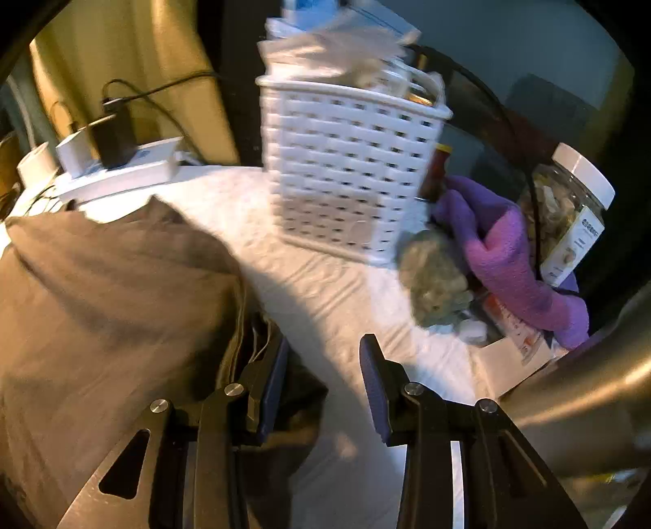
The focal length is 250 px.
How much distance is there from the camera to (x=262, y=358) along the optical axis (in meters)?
0.09

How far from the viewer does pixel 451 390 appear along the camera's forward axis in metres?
0.13

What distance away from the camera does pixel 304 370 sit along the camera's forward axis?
0.13 m

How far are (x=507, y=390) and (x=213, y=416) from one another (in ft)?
0.54

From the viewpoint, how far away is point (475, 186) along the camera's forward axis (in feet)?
0.56

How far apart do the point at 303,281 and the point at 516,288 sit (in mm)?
140

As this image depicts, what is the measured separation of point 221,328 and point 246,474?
0.07 m

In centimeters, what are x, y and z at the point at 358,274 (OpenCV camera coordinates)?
(2.4, -0.2, 17.1)

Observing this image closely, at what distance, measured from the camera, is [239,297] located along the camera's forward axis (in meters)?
0.13

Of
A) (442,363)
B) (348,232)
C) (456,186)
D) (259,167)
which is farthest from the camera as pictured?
(259,167)

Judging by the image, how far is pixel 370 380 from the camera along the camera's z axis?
9.2 cm

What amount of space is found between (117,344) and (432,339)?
0.19 m

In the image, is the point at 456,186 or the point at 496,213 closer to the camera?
the point at 496,213

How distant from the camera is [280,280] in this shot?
0.531 feet

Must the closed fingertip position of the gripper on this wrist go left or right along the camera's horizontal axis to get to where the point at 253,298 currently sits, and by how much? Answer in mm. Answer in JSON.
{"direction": "left", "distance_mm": 41}

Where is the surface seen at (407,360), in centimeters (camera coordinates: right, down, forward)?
(5.0, 4.9, 13.6)

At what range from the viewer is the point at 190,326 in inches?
4.46

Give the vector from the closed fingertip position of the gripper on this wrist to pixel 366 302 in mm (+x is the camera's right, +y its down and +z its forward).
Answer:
(27, -21, 29)

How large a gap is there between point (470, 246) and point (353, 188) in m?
0.08

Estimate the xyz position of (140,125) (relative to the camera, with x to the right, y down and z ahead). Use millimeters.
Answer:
(-230, -190, 208)

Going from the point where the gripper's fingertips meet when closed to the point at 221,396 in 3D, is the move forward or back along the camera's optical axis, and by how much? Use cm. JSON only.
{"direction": "back", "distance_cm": 5.8}

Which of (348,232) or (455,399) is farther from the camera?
(348,232)

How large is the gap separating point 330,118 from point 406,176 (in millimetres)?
49

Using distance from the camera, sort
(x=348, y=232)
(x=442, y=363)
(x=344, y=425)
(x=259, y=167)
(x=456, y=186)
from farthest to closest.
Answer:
(x=259, y=167)
(x=456, y=186)
(x=348, y=232)
(x=442, y=363)
(x=344, y=425)

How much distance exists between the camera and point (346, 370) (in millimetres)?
131

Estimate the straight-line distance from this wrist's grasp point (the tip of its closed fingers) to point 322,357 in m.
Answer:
0.01
